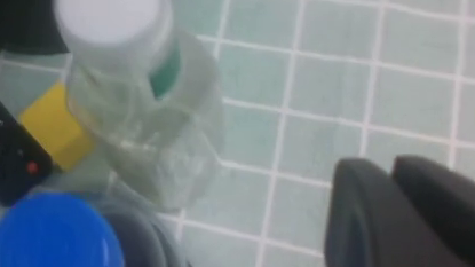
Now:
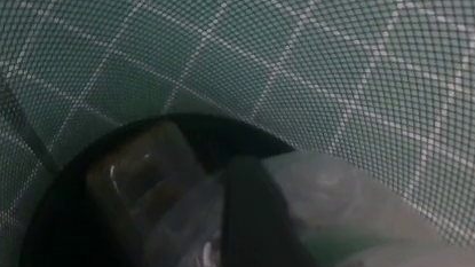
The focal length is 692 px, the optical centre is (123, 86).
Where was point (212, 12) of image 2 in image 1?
out of view
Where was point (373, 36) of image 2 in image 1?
out of view
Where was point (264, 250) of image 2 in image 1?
on the gripper
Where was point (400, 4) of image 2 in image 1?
out of view
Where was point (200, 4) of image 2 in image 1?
out of view
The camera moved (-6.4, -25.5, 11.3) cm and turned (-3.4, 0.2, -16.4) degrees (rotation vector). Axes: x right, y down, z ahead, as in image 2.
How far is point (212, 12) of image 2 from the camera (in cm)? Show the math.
In image 1: out of view, so can't triangulate
Estimated depth ≈ 49.2 cm
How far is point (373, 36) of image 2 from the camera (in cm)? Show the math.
In image 1: out of view, so can't triangulate
Estimated depth ≈ 45.2 cm
